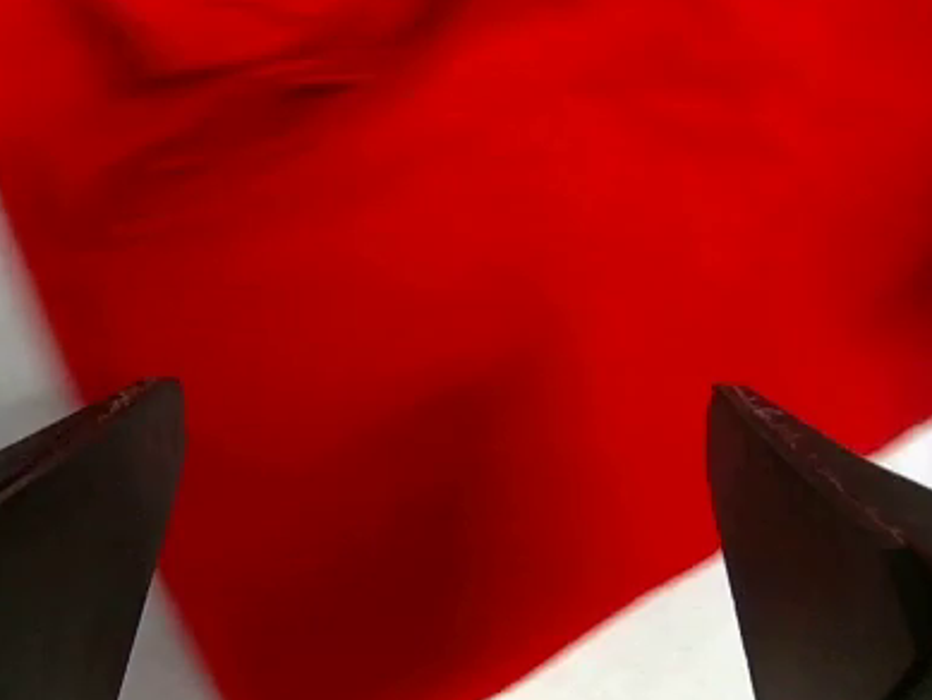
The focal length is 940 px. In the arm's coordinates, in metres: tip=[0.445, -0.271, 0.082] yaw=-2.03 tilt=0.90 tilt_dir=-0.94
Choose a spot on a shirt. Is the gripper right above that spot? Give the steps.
Shirt: pixel (446, 173)
Where the gripper would land: (314, 350)
Offset right in the image ~ 0.030 m
Offset up in the image ~ 0.036 m
Image right, in the arm's axes = (cos(yaw), sin(yaw)) = (cos(-2.03), sin(-2.03)) = (-0.443, -0.896)
Image up, in the arm's axes = (-sin(yaw), cos(yaw)) = (0.896, -0.443)
Move = offset right * image right + offset up * image up = 0.030 * (-0.443, -0.896) + 0.036 * (0.896, -0.443) = (0.019, -0.043) m
New position = tip + move = (0.445, -0.271) + (0.019, -0.043) = (0.464, -0.314) m
Length of the move = sqrt(0.019**2 + (-0.043)**2) = 0.047 m
Lined up (within 0.02 m)? 0.047 >= 0.02, so no
